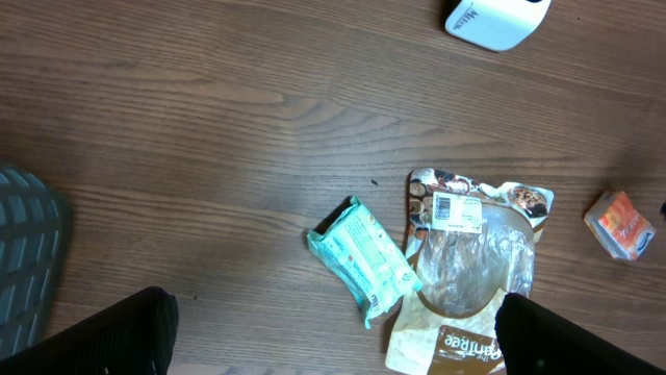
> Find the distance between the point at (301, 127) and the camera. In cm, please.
approximately 35.8cm
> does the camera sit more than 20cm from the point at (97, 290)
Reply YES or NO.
YES
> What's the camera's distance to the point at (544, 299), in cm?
approximately 41.5cm
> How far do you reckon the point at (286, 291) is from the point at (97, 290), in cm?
approximately 17.9cm
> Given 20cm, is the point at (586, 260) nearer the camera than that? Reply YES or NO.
NO
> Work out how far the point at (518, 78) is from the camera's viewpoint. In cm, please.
approximately 41.1cm
